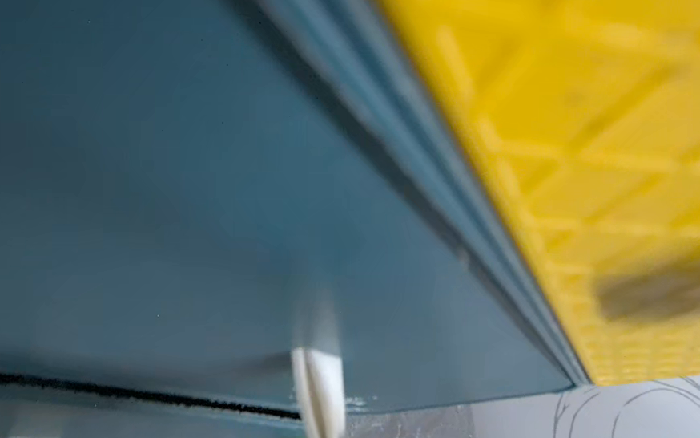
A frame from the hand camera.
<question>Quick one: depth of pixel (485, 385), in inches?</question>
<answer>5.4</answer>
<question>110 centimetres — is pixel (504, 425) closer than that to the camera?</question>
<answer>Yep</answer>
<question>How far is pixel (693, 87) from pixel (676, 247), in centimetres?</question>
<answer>2.8</answer>
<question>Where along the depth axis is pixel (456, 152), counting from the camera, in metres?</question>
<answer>0.042</answer>
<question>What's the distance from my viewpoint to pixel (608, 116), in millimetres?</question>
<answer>40</answer>
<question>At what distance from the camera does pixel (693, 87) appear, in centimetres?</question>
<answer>3.9</answer>
